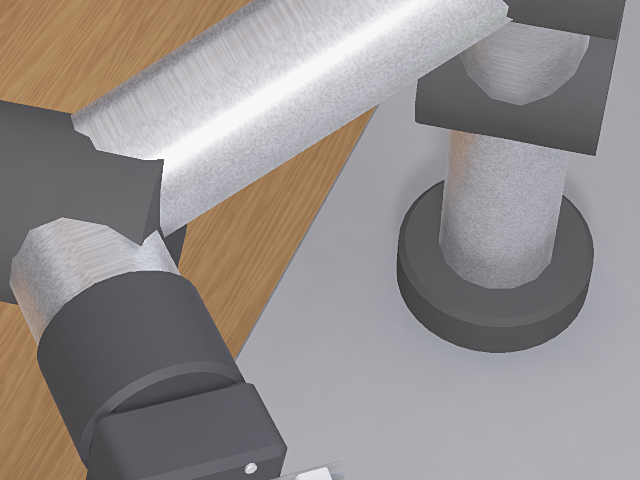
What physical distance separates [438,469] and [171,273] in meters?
0.352

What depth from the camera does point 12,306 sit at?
2.217 metres

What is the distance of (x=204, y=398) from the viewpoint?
0.800 metres

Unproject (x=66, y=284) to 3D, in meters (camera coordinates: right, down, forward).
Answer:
(-0.105, 0.018, 0.826)

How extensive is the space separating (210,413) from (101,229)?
0.098 metres

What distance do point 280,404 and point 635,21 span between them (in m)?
0.385

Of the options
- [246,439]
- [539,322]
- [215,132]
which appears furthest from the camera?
[539,322]

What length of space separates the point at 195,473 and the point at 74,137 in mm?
167

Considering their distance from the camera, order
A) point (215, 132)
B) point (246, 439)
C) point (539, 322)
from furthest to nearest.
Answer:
point (539, 322) > point (215, 132) > point (246, 439)

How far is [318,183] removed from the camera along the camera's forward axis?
232.5cm

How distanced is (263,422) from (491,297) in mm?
391

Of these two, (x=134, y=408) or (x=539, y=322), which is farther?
(x=539, y=322)

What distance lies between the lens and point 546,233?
114.4cm

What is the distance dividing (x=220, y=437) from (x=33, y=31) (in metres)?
1.738

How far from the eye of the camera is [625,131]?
1289 millimetres

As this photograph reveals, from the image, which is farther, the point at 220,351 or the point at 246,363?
the point at 246,363

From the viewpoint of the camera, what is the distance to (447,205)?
45.17 inches

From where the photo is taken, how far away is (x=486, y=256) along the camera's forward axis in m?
1.147

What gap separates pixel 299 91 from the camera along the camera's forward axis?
0.848m

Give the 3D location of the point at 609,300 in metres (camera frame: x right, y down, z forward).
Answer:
(0.175, 0.037, 1.209)

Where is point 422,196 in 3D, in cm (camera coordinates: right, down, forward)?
(6.2, -2.6, 121.3)

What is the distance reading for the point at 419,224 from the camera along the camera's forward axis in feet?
3.931

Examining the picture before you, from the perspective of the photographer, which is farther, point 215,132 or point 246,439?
point 215,132
